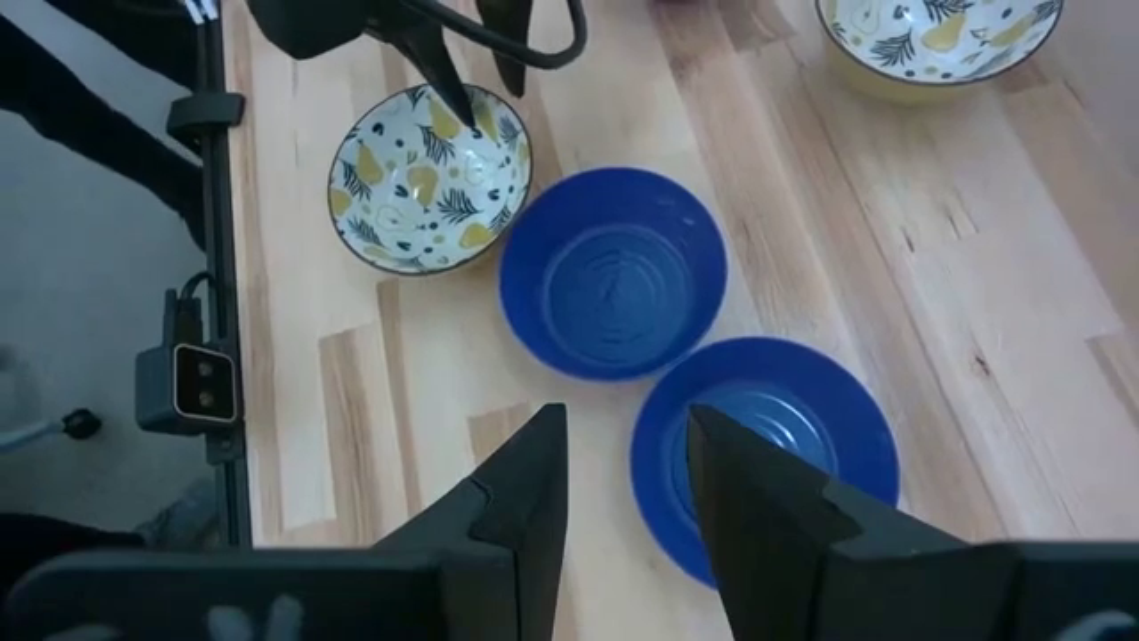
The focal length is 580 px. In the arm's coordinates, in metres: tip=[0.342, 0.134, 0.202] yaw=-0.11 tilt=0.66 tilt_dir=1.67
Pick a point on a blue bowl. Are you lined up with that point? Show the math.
Blue bowl: at (614, 259)
Going straight down, the gripper lands at: (654, 468)
Gap right in the picture: about -0.020 m
Gap up in the picture: about 0.123 m
Picture right, in the arm's axes = (cos(yaw), sin(yaw)) = (cos(-0.11), sin(-0.11)) = (0.994, -0.110)
Picture up, in the arm's axes = (-sin(yaw), cos(yaw)) = (0.110, 0.994)
Move = gap right * picture right + gap up * picture up = -0.020 * (0.994, -0.110) + 0.123 * (0.110, 0.994) = (-0.006, 0.124) m
Goal = tip + move = (0.342, 0.134) + (-0.006, 0.124) = (0.336, 0.258) m
Length of the move = sqrt((-0.006)^2 + 0.124^2) = 0.124 m
Lined up (within 0.02 m)? 0.124 >= 0.02, so no
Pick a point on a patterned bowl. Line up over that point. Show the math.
Patterned bowl: at (429, 177)
Going straight down, the gripper lands at: (654, 468)
Gap right in the picture: about -0.136 m
Gap up in the picture: about 0.181 m
Picture right, in the arm's axes = (cos(yaw), sin(yaw)) = (cos(-0.11), sin(-0.11)) = (0.994, -0.110)
Picture up, in the arm's axes = (-sin(yaw), cos(yaw)) = (0.110, 0.994)
Move = gap right * picture right + gap up * picture up = -0.136 * (0.994, -0.110) + 0.181 * (0.110, 0.994) = (-0.115, 0.195) m
Goal = tip + move = (0.342, 0.134) + (-0.115, 0.195) = (0.227, 0.329) m
Length of the move = sqrt((-0.115)^2 + 0.195^2) = 0.226 m
Lined up before moving (within 0.02 m)? 0.226 >= 0.02, so no
